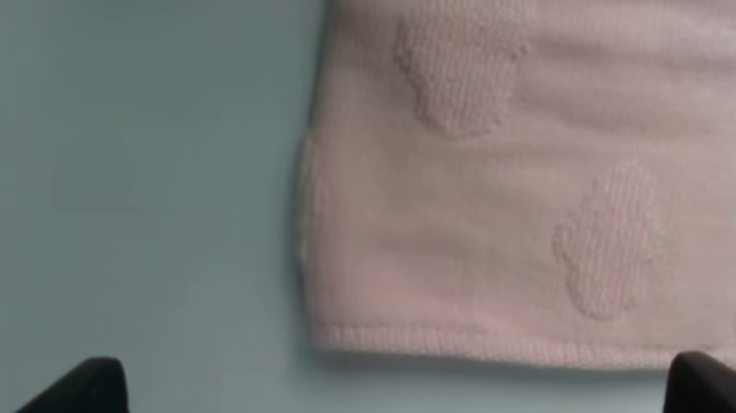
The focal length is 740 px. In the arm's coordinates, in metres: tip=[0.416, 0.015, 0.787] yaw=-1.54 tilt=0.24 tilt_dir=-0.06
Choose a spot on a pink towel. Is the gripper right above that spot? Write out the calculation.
Pink towel: at (534, 161)
Going straight down, the gripper lands at: (384, 287)
Error right in the picture ≈ 0.036 m
Error up in the picture ≈ 0.029 m
Picture right, in the arm's axes = (cos(yaw), sin(yaw)) = (cos(-1.54), sin(-1.54)) = (0.031, -1.000)
Picture up, in the arm's axes = (-sin(yaw), cos(yaw)) = (1.000, 0.031)
Move = error right × picture right + error up × picture up = 0.036 × (0.031, -1.000) + 0.029 × (1.000, 0.031) = (0.030, -0.035) m
Goal = tip + move = (0.416, 0.015) + (0.030, -0.035) = (0.446, -0.020) m
Distance to move = √(0.030² + (-0.035)²) = 0.046 m
Lined up (within 0.02 m)? 0.046 ≥ 0.02, so no
